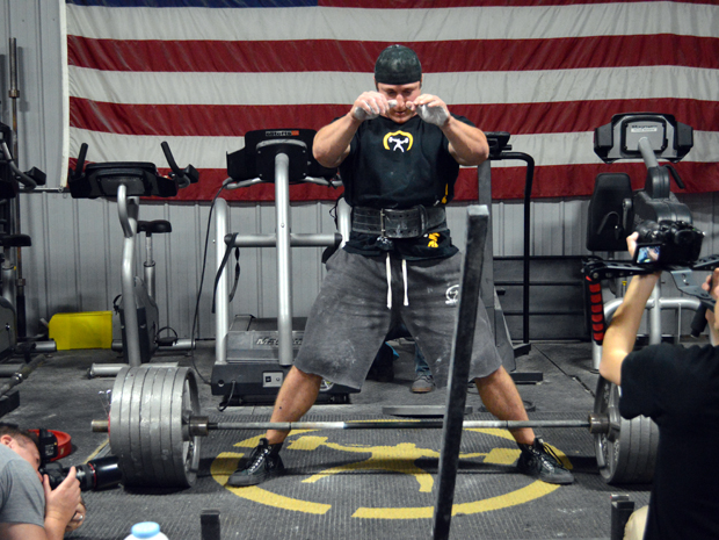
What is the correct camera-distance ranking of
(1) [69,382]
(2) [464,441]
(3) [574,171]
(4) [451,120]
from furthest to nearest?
(3) [574,171] → (1) [69,382] → (2) [464,441] → (4) [451,120]

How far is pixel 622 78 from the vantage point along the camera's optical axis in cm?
498

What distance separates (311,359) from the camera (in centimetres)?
254

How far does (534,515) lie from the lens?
7.76 ft

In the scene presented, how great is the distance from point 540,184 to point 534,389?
1652 millimetres

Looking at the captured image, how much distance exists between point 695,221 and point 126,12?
4252 millimetres

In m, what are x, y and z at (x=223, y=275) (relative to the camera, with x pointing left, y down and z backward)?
(0.73, 0.03, -3.92)

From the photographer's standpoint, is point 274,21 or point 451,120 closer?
point 451,120

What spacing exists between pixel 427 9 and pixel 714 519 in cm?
440

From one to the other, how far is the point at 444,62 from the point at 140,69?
205 cm

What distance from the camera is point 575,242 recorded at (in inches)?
210

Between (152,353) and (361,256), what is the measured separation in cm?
259

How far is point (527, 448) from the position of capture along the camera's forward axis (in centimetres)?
271

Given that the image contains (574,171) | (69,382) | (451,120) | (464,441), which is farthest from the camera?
(574,171)

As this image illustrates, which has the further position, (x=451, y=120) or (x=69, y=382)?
(x=69, y=382)

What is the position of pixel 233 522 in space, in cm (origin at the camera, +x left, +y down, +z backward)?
(40, 80, -234)

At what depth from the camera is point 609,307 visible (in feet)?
13.2

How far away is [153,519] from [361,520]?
0.67 meters

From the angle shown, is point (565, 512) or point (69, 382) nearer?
point (565, 512)

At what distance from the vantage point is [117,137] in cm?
498

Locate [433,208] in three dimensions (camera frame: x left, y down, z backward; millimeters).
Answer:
(-259, -216, -2575)

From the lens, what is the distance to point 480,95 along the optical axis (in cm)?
499

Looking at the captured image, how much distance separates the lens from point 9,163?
4.18 m
